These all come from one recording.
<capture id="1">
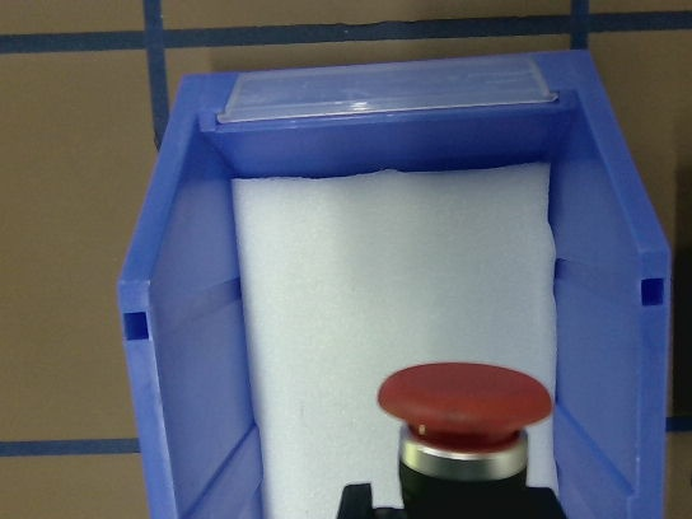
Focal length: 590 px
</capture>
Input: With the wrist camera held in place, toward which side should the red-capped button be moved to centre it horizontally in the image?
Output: Left
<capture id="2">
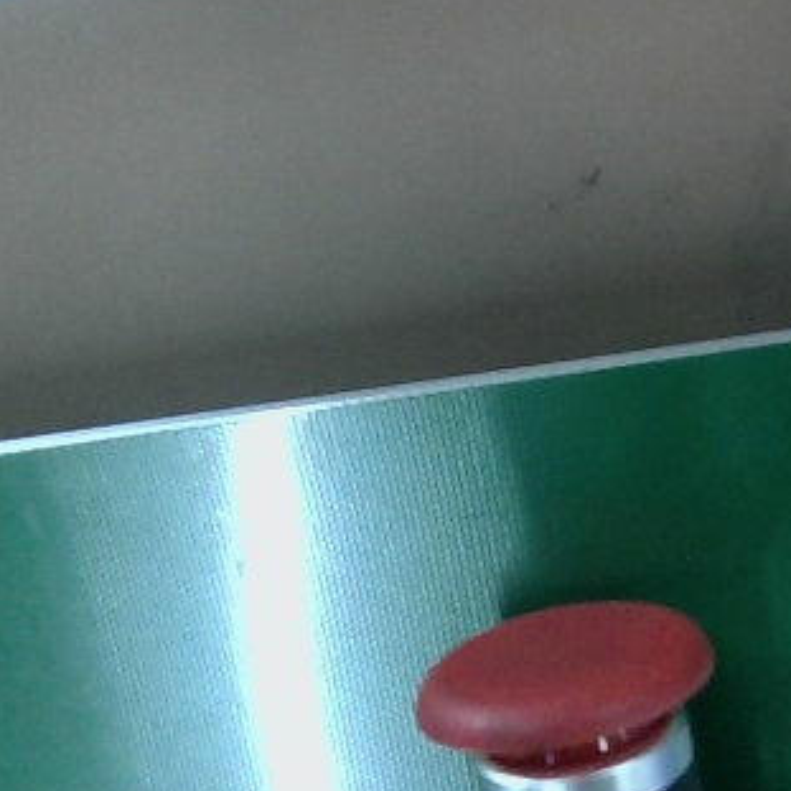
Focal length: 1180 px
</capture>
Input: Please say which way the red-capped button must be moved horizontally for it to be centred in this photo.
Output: Left
